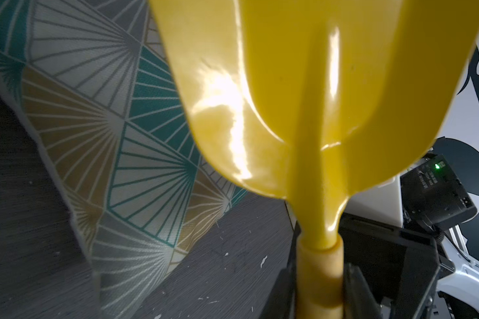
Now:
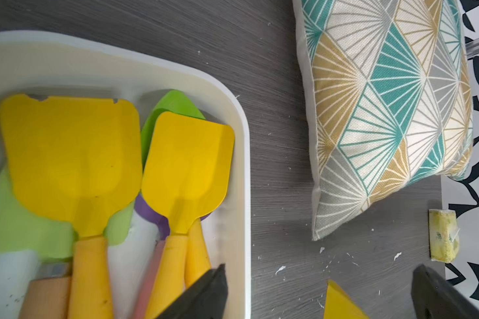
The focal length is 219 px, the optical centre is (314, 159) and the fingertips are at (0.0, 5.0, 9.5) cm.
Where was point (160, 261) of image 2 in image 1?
out of view
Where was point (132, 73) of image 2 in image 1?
out of view
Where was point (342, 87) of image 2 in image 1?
[89, 135]
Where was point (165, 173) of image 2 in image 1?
out of view
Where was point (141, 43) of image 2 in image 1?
out of view
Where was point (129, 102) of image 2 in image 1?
out of view
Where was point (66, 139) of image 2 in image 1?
out of view
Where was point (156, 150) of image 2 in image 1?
out of view
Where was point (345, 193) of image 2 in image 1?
[134, 262]
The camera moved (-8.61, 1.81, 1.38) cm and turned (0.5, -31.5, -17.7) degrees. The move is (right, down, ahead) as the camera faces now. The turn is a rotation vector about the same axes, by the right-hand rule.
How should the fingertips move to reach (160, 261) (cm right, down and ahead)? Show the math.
In image 1: out of view, so can't triangulate
Depth by eye ~ 18.8 cm
Right of the camera ~ -13.2 cm
Down from the camera ~ 8.2 cm
From the fingertips = (right, down, depth) - fingertips = (-13.2, 8.2, 18.8) - (0.0, 5.0, 9.5) = (-13.2, 3.2, 9.3) cm
Between the fingers? no
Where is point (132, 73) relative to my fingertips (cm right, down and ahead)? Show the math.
In image 1: out of view, so can't triangulate
Depth by eye ~ 17.1 cm
Right of the camera ~ -14.2 cm
Down from the camera ~ -6.2 cm
From the fingertips = (right, down, depth) - fingertips = (-14.2, -6.2, 17.1) - (0.0, 5.0, 9.5) = (-14.2, -11.2, 7.6) cm
Between the fingers? no
